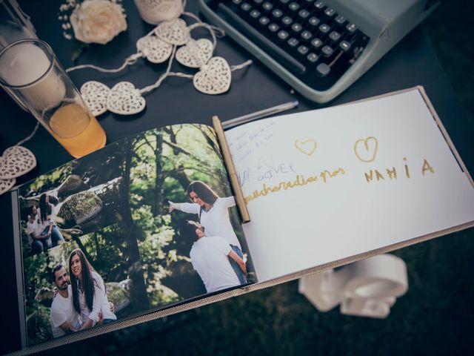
Operator: how wide the string of hearts is?
Robot: 7.1 cm
Operator: I need the width of the album left page @ <127, 233>.
Robot: 27.3 cm
Operator: Please tell me the depth of the string of hearts as seen from the camera.
Robot: 76.5 cm
